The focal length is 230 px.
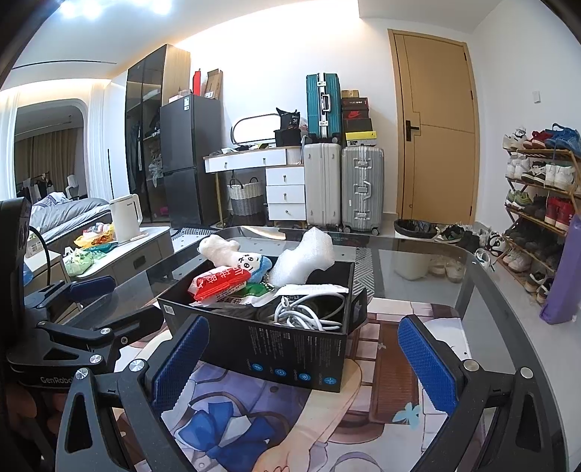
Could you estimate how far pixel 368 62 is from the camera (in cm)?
176.0

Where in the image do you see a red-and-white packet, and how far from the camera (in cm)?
(218, 283), 20.1 cm

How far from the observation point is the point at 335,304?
0.196m

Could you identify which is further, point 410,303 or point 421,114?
point 421,114

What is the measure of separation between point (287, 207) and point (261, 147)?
596 mm

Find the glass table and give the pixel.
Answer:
(424, 263)

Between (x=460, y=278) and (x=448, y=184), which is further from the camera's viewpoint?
(x=448, y=184)

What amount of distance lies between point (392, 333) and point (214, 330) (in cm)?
19.1

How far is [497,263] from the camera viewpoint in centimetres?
117.4

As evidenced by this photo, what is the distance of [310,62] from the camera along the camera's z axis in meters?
1.915

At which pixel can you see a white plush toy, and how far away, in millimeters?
[232,255], 255 millimeters

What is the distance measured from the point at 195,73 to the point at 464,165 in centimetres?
312.9

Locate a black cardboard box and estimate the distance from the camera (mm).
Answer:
[278,349], 162 mm

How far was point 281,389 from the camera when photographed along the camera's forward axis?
172 millimetres

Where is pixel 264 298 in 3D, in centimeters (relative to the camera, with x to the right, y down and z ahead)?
(-2.4, 5.7, 20.7)

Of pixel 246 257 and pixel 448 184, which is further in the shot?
pixel 448 184

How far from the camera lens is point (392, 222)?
2127mm

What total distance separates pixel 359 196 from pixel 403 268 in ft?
4.873

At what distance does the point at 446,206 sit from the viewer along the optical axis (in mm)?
2030

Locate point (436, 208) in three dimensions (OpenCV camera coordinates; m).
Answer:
(1.537, -0.317, 2.077)

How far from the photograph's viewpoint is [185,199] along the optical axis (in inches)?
88.67
